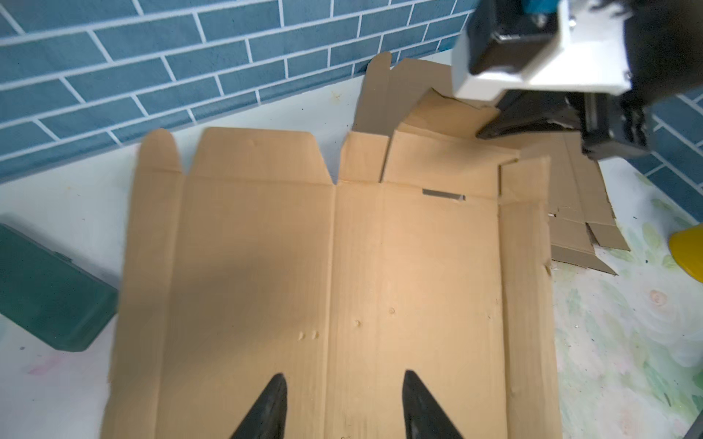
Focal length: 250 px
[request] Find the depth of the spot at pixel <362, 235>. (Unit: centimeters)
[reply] 25.0
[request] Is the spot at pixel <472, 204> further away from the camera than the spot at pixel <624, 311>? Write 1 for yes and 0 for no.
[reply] 0
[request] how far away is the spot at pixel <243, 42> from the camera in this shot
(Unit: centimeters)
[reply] 40.0
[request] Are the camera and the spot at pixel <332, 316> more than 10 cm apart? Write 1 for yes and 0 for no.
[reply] 1
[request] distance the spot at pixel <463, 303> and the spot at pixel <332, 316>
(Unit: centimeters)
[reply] 14.3
